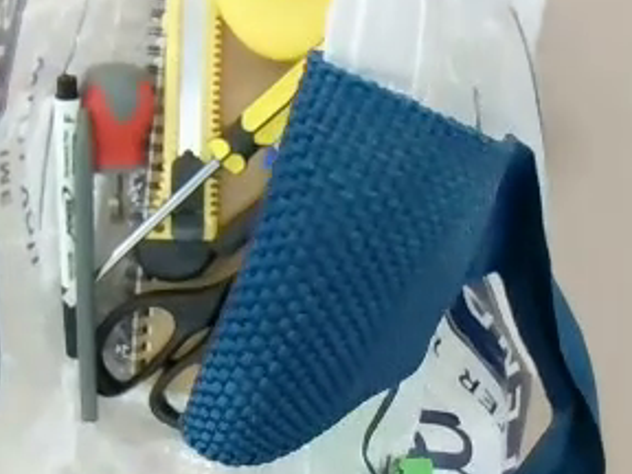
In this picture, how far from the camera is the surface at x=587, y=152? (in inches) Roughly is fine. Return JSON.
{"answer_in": 13}
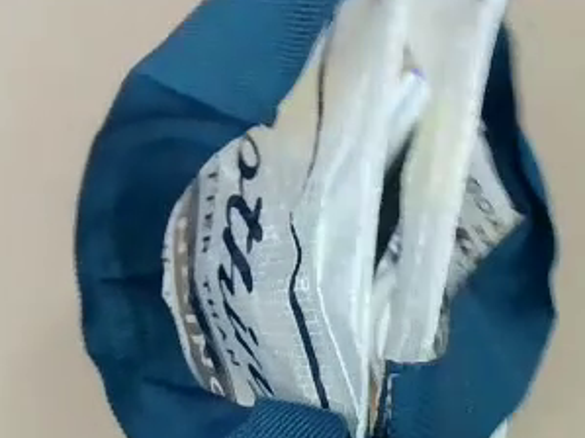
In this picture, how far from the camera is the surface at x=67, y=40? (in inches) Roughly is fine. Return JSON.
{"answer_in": 16}
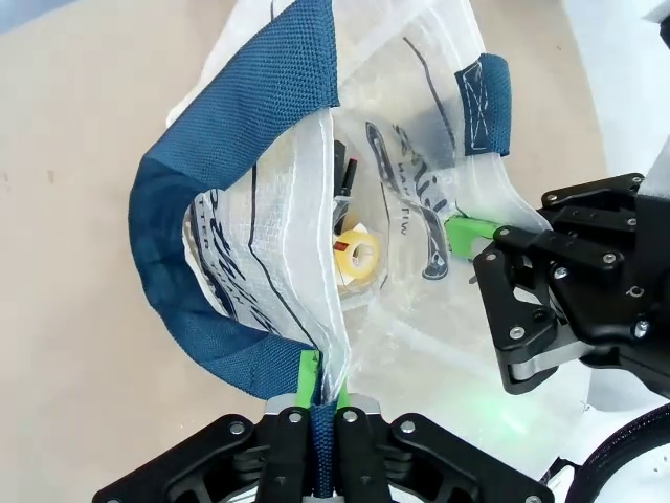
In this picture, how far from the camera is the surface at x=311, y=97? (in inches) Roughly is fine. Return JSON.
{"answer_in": 4}
